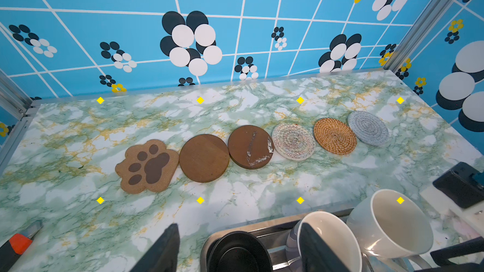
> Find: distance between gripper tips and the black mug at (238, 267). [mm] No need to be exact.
252
